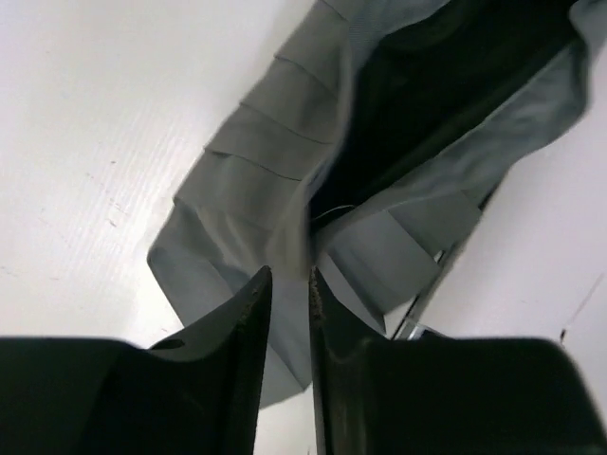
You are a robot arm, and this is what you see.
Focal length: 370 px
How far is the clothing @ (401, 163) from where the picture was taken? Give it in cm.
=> 27.5cm.
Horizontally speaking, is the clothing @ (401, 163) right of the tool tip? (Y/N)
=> Y.
